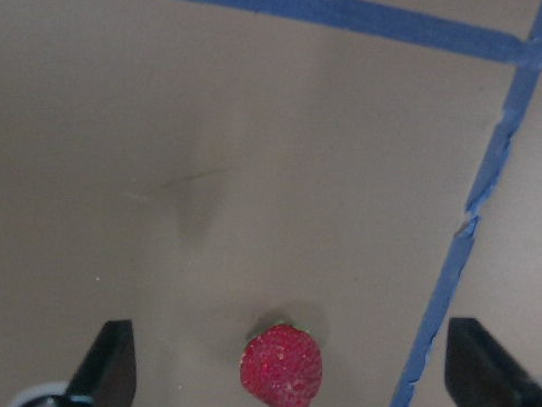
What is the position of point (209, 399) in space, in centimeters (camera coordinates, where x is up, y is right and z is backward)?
(-8.3, -2.6, -21.9)

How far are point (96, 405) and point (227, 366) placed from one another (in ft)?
0.358

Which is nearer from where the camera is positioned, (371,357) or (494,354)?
(494,354)

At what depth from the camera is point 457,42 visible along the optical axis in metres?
0.179

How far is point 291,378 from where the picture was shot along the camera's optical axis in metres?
0.190

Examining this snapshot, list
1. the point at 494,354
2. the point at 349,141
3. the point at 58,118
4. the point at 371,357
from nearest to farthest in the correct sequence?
the point at 494,354, the point at 58,118, the point at 349,141, the point at 371,357

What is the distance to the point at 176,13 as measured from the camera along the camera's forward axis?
0.523 feet

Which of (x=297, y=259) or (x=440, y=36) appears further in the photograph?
(x=297, y=259)

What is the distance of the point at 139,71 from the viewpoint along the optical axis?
0.537 feet

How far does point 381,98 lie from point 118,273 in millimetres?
113

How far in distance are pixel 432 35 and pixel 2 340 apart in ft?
0.621

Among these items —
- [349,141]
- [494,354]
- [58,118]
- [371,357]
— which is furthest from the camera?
[371,357]

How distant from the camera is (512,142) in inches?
7.81

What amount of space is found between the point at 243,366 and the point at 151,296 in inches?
1.74

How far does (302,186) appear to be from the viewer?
18.9 cm

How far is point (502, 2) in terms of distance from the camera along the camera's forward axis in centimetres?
17.7

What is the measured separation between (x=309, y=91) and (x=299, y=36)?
1.8 centimetres

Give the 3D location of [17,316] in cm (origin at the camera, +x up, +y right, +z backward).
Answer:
(-4.2, -9.4, -18.8)

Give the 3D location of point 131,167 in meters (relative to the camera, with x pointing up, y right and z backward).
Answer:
(0.012, -0.047, -0.175)

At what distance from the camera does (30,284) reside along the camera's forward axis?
0.184 m

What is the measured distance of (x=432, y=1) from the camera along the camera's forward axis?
0.567 ft

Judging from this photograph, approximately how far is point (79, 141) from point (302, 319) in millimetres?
111
